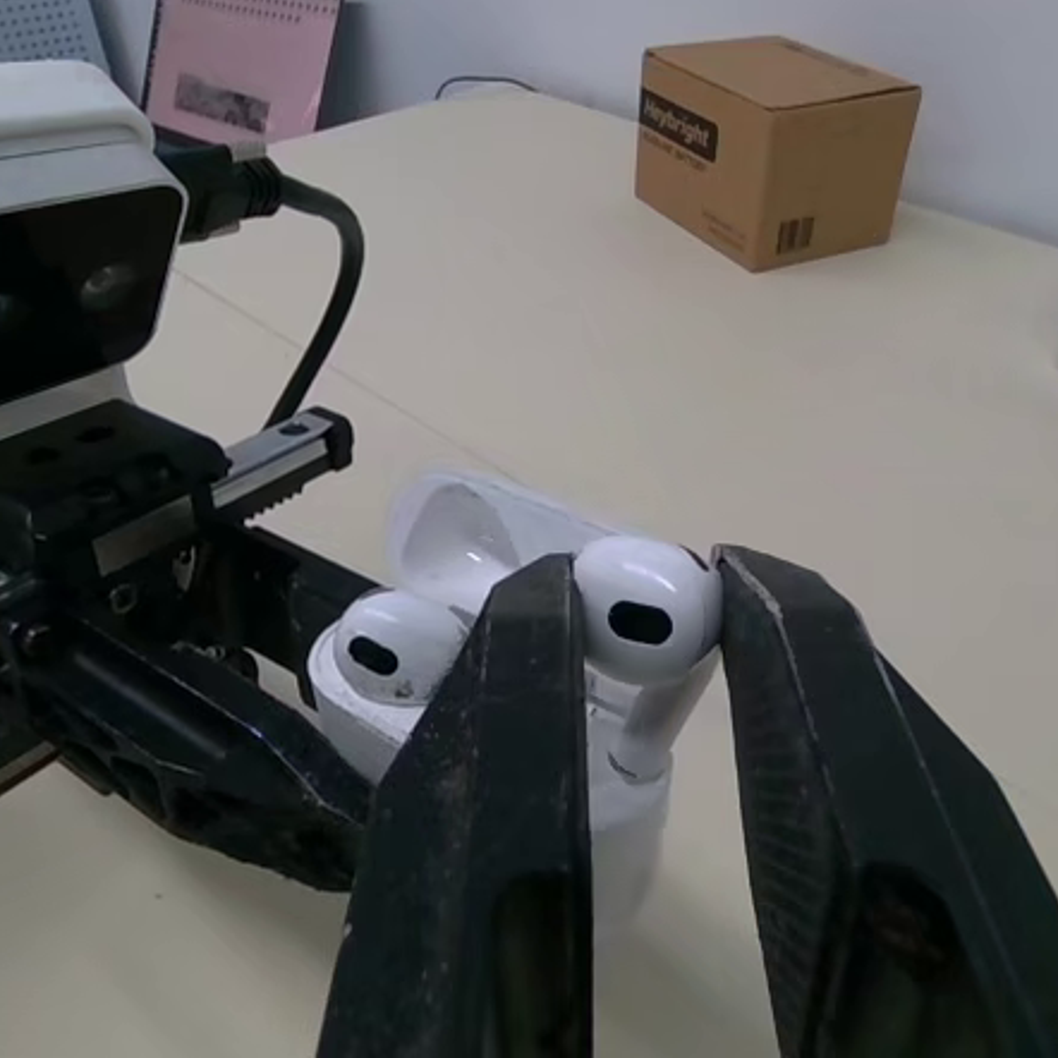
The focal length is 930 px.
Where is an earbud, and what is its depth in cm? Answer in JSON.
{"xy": [400, 640], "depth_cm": 12.1}
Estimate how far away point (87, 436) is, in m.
0.155
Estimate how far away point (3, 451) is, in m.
0.147
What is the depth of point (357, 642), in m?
0.127
